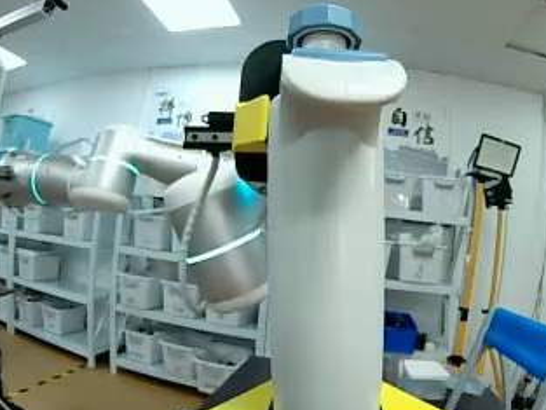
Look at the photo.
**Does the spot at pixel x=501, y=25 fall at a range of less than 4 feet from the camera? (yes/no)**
No.

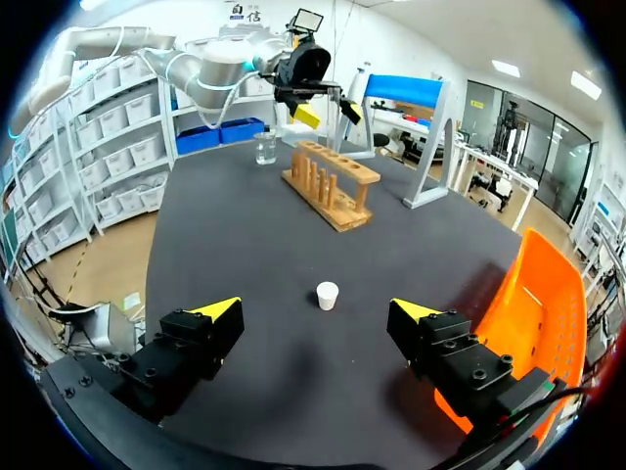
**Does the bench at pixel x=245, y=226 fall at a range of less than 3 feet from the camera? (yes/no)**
Yes.

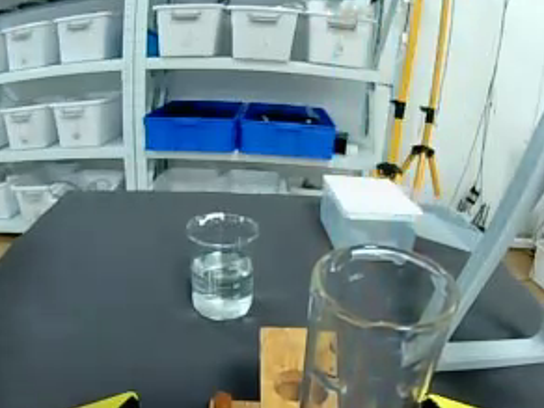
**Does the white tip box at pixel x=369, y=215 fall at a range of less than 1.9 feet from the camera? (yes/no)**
Yes.

